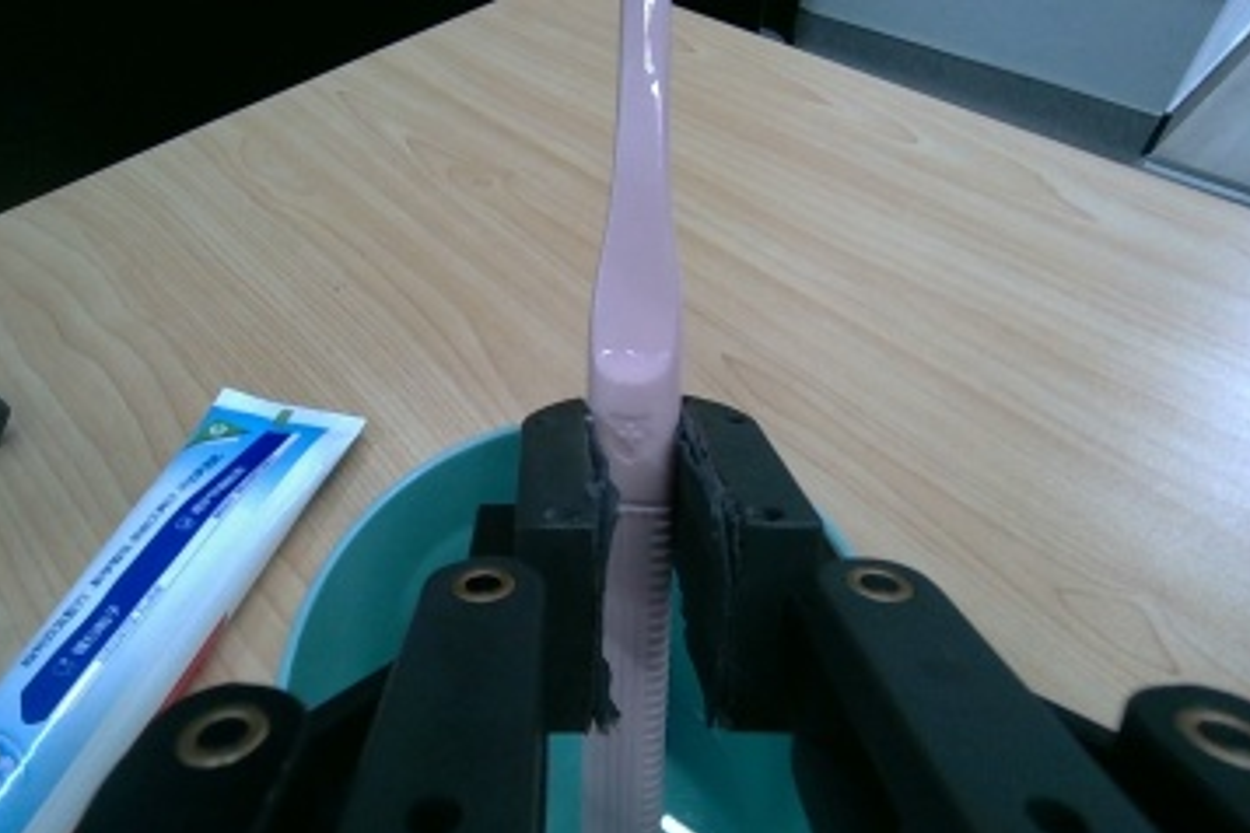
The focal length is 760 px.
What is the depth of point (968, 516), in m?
0.228
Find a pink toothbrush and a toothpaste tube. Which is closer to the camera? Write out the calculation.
Pink toothbrush: at (635, 292), depth ≈ 9.1 cm
Toothpaste tube: at (8, 785), depth ≈ 17.0 cm
Depths: 9.1 < 17.0
Closer to the camera: pink toothbrush
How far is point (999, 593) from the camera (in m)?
0.212
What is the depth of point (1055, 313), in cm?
27.8
